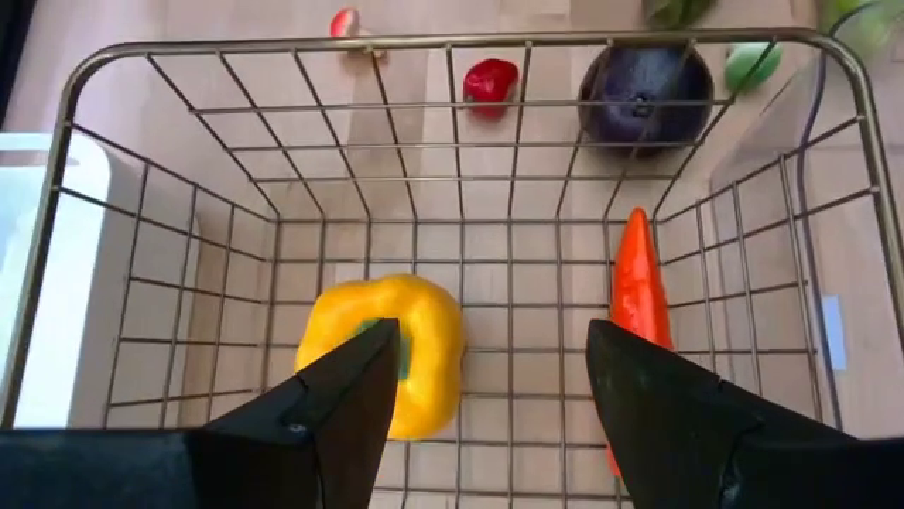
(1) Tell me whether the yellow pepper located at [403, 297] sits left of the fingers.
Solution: Yep.
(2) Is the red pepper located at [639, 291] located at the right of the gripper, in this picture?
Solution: Yep.
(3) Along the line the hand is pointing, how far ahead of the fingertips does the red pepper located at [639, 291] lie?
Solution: 0.122 m.
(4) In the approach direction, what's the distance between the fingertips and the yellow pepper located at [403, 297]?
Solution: 0.084 m.
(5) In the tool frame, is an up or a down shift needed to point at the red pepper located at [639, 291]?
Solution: Down.
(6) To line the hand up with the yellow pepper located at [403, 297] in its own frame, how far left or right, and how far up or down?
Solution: Left by 0.033 m, down by 0.028 m.
